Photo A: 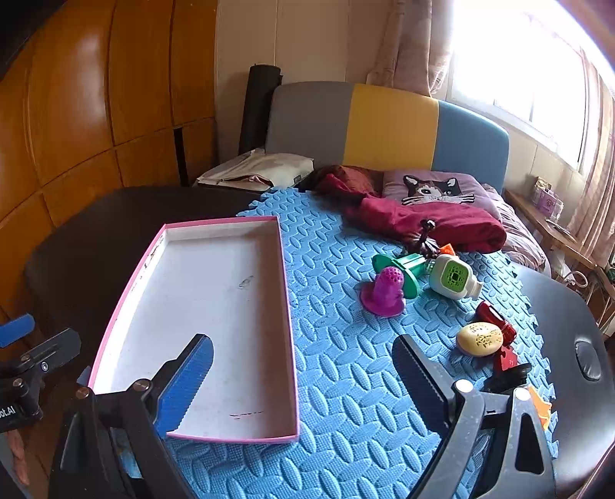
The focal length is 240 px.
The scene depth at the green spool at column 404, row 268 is 26.1 cm.
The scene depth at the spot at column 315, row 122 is 89.8 cm.
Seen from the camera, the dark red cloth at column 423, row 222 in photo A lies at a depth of 30.6 cm.
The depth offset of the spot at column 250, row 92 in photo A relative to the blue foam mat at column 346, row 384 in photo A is 77.1 cm.
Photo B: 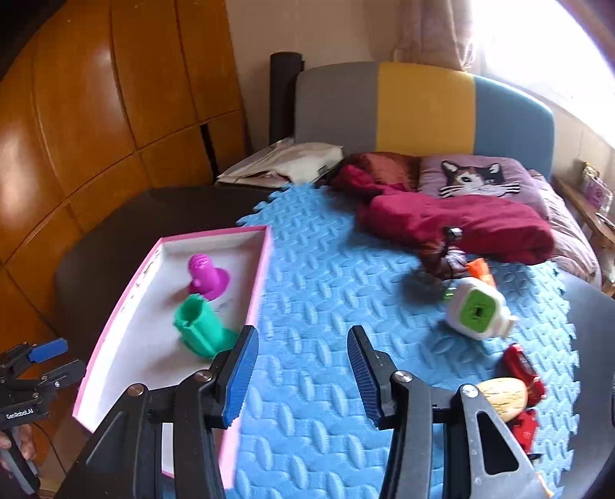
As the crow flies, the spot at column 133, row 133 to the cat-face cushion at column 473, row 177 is 128.6 cm.
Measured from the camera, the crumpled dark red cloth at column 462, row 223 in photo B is 26.7 cm away.
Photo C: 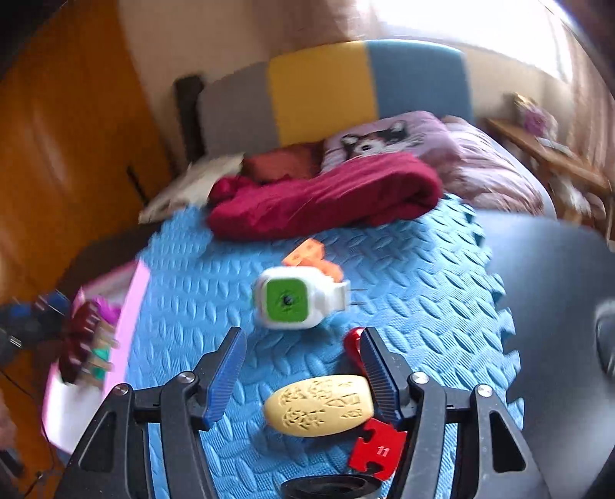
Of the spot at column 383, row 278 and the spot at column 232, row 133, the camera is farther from the spot at column 232, row 133.
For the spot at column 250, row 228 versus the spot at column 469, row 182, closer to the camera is the spot at column 250, row 228.
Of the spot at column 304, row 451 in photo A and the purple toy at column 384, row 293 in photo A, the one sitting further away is the purple toy at column 384, row 293 in photo A.
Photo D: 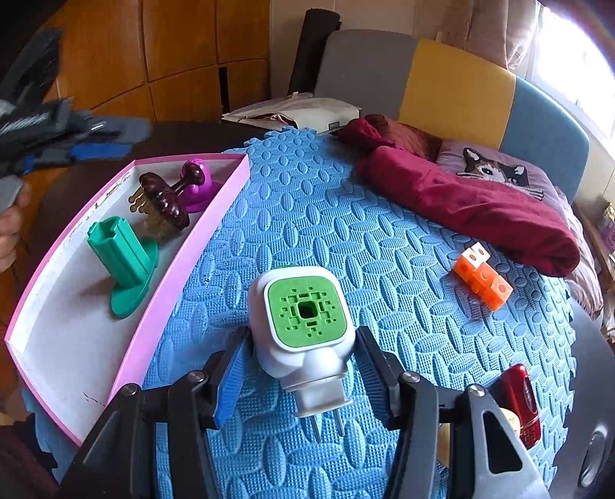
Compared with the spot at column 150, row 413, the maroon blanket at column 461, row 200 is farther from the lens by 15.0 cm.
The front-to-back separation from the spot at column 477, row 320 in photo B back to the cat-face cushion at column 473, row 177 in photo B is 34.8 cm.
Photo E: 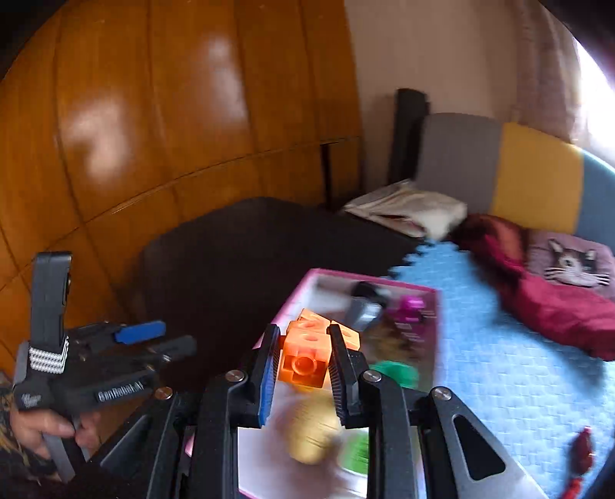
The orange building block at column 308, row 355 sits 10.0 cm from the camera.
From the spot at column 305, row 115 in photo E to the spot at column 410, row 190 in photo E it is 65.4 cm.
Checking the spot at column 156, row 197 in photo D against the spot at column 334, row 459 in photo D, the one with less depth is the spot at column 334, row 459 in photo D.
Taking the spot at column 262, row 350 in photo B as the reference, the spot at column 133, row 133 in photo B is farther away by 48.6 cm.
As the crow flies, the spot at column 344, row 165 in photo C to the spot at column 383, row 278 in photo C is 21.8 cm.
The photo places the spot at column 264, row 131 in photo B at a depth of 130.3 cm.
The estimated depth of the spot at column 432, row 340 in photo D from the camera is 14.6 cm.
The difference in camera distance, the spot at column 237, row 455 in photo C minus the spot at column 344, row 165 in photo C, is -21.9 cm.
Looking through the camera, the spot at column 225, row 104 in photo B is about 108.8 cm away.
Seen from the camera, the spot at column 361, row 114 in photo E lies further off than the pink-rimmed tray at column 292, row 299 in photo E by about 93.0 cm.
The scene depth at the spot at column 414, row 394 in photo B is 6.2 cm.
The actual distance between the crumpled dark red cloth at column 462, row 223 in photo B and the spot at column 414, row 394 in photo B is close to 29.4 cm.
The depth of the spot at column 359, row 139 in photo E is 130.2 cm.
